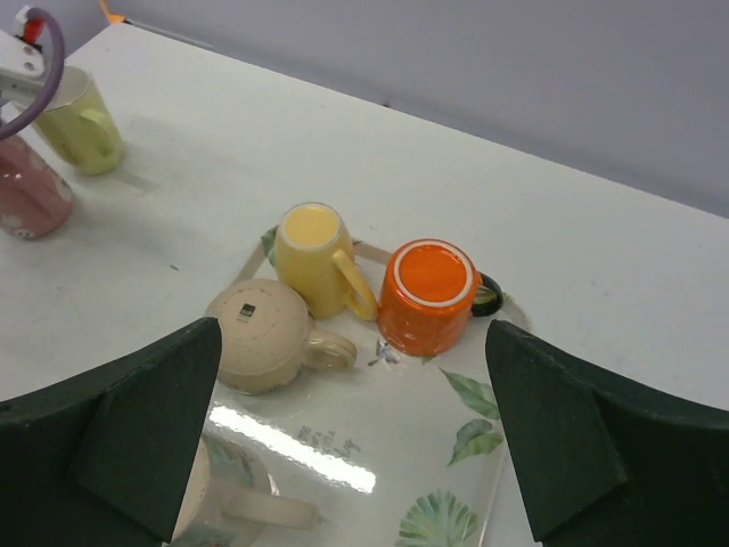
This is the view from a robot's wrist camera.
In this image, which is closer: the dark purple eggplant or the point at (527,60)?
This photo doesn't show any dark purple eggplant.
Point to a pale yellow-green mug, then give the depth in metres.
(80,120), 0.492 m
Give a pixel on an upside-down orange mug, and its distance along the optical axis in metres.
(427,293), 0.386 m
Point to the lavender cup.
I don't see the lavender cup anywhere in the frame.
